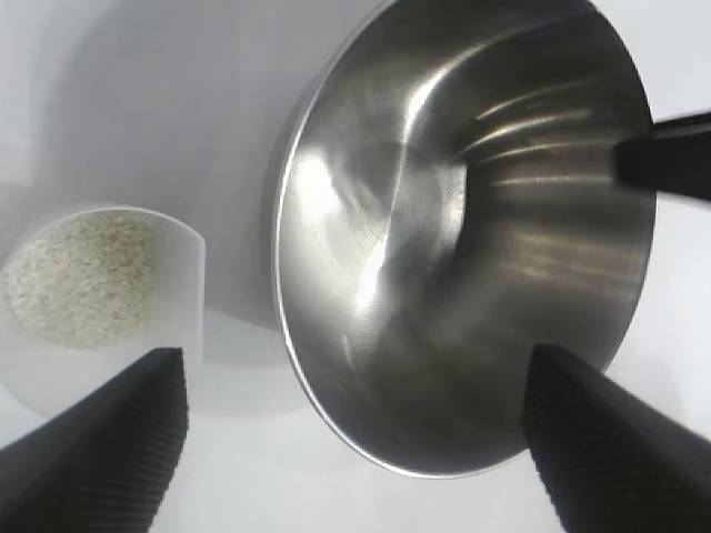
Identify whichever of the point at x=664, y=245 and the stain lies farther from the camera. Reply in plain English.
No stain in view, so I can't say.

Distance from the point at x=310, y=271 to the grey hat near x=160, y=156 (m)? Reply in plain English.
I don't see the grey hat anywhere in the frame.

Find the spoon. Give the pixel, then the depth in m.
I can't spot any spoon.

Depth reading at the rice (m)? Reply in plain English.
The camera sees the rice at a depth of 0.253 metres.

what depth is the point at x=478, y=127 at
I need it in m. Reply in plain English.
The depth of the point at x=478, y=127 is 0.305 metres.

